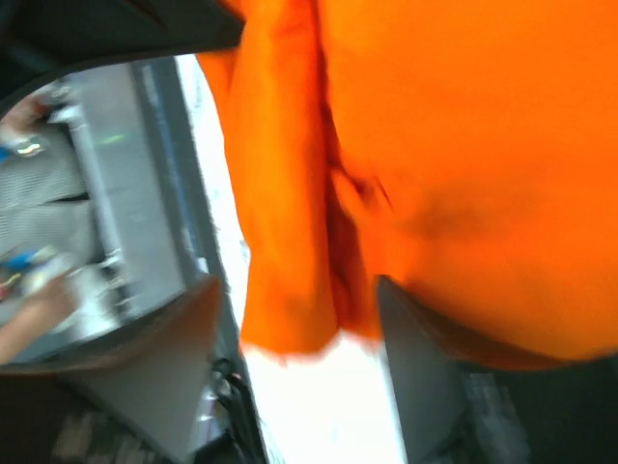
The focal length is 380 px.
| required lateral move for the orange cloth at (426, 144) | right |
